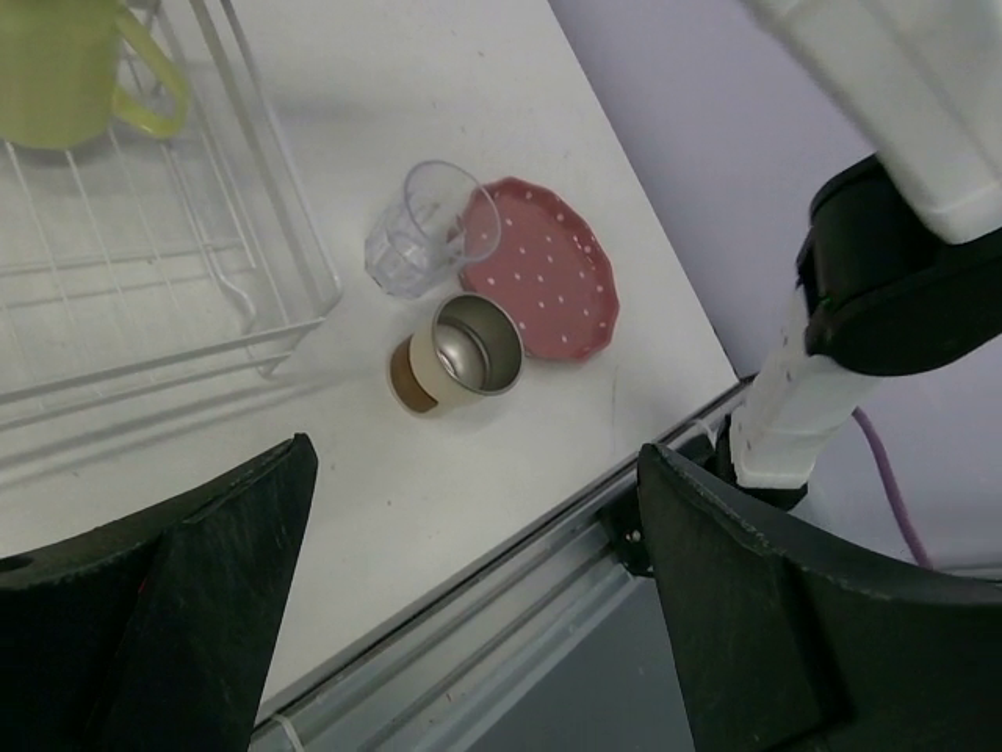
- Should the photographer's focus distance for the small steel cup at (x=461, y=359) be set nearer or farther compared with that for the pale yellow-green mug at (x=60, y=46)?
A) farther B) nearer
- A
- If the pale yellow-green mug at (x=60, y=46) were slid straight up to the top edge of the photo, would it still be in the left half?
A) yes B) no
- A
